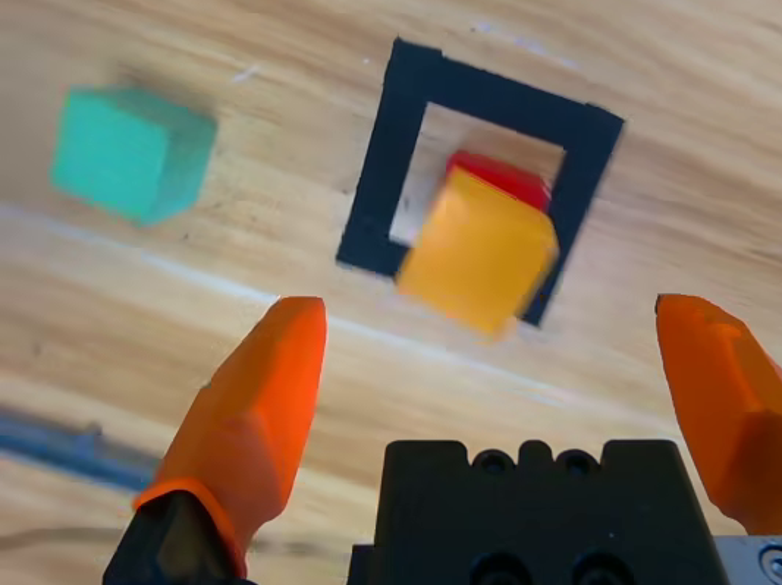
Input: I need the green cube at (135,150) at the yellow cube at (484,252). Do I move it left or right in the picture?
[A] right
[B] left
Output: A
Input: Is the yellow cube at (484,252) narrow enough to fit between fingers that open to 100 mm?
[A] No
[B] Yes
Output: B
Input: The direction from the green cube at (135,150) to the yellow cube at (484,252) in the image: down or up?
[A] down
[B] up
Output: A
